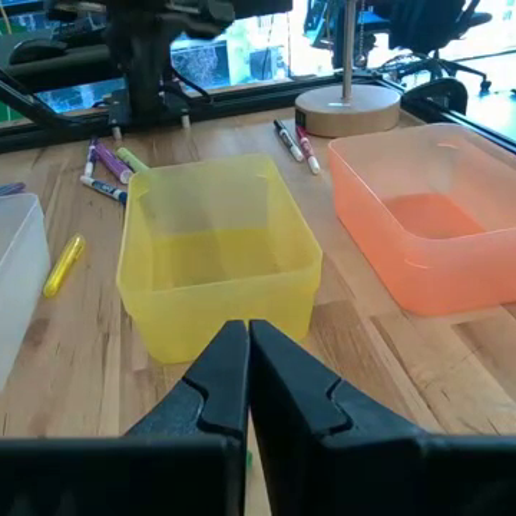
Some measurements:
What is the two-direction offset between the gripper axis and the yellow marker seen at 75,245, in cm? Left by 13.3 cm, down by 8.6 cm
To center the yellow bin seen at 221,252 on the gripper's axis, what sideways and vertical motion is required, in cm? Right by 0.4 cm, down by 8.4 cm
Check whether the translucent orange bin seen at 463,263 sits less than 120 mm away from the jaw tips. No
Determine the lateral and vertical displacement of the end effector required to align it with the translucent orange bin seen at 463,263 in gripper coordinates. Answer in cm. Right by 14.9 cm, down by 4.6 cm
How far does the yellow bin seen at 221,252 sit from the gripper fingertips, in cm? 30.6 cm
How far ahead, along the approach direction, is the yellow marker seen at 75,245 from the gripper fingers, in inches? 12.6 in
